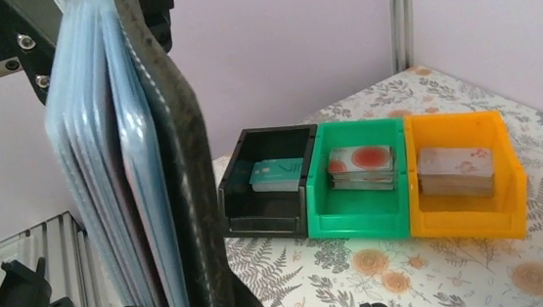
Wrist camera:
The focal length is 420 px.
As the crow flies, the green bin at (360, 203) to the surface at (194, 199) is 21.3 inches.
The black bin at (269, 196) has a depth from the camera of 25.3 inches.
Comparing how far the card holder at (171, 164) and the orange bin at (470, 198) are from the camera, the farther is the orange bin.
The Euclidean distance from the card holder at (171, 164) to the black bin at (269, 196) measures 22.6 inches.
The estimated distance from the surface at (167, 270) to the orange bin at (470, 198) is 21.8 inches.
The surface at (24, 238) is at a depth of 27.2 inches.
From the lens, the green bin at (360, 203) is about 23.3 inches away.
